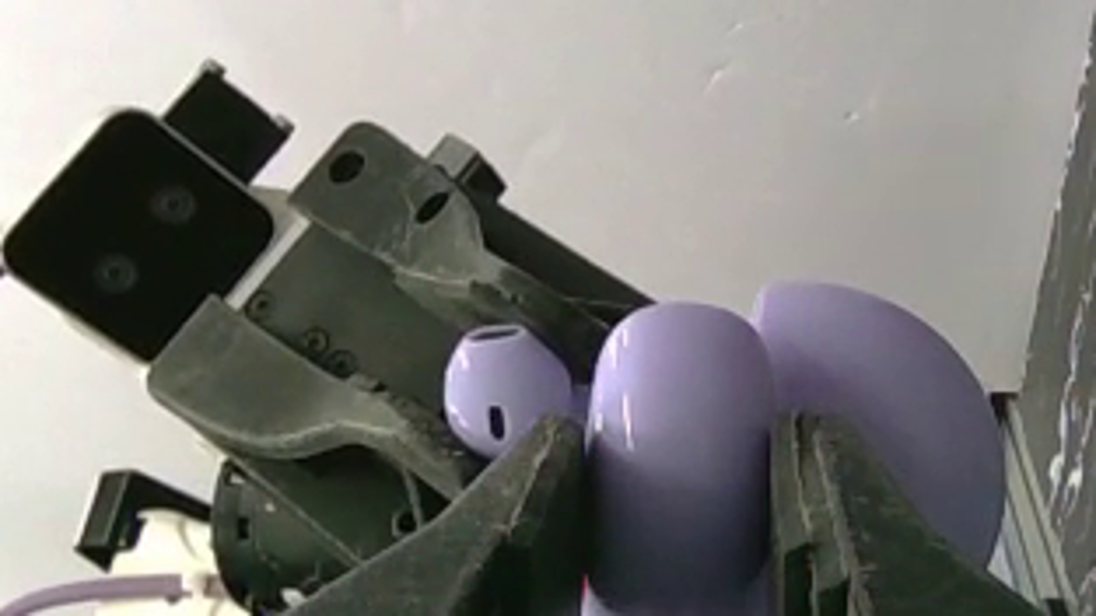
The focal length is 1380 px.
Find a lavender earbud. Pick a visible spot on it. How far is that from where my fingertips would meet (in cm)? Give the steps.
Where the fingertips would meet: pixel (683, 434), depth: about 14.9 cm
Lavender earbud: pixel (502, 379), depth: about 16.4 cm
Ahead = object depth - fingertip depth = 16.4 - 14.9 = 1.5 cm
Right of the fingertips: about -2.2 cm
Down from the fingertips: about -0.5 cm
Straight-line distance = sqrt(ahead^2 + right^2 + down^2) = sqrt(1.5^2 + (-2.2)^2 + (-0.5)^2) = 2.7 cm
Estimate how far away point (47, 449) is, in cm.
90.9
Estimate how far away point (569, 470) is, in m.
0.125
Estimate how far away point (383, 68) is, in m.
0.809
